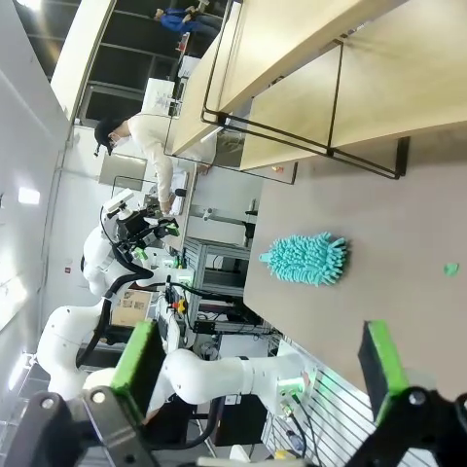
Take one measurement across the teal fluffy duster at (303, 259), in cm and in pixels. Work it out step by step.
Real size ≈ 10.7 cm
Edges: (302, 236), (305, 283)
Size in the image = √((305 - 302)² + (283 - 236)²) = 47 px
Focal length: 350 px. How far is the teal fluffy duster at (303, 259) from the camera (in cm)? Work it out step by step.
Depth = focal length × real size / size in the image = 350 × 10.7 / 47 = 79.7 cm
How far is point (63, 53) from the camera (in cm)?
344.4
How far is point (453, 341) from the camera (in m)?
0.422
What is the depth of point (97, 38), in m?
3.547
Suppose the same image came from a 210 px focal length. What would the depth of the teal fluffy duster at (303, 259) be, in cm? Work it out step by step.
Depth = focal length × real size / size in the image = 210 × 10.7 / 47 = 47.8 cm
